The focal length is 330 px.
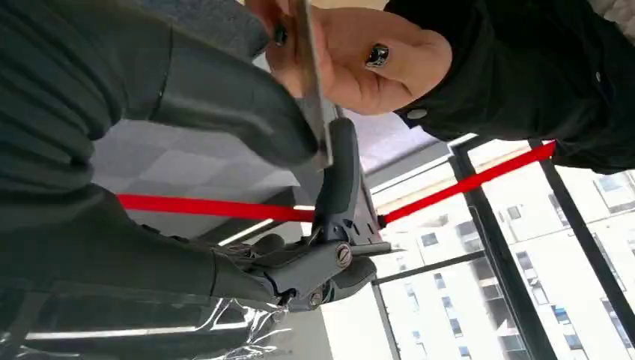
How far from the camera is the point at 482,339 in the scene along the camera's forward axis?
10.039ft

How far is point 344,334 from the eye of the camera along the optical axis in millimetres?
3055

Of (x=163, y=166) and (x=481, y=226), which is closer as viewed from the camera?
(x=163, y=166)

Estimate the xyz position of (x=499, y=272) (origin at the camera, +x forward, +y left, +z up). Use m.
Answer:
(2.881, -1.620, -0.805)

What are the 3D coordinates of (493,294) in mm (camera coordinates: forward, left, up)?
(3050, -1666, -1059)

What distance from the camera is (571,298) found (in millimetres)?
2617

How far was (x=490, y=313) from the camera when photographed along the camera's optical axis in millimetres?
3047

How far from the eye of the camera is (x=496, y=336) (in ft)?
9.781

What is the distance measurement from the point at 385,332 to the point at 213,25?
3.510 m

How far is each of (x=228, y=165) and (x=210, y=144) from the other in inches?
14.72

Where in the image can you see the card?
[311,83]

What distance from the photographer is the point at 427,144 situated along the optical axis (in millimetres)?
3200

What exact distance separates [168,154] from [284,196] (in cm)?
146.7

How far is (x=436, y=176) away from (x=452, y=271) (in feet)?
3.483

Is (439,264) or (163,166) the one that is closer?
(163,166)

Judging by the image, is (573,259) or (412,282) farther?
(412,282)

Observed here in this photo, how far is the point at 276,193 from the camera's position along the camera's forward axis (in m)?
3.468

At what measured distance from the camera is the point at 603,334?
244.5cm
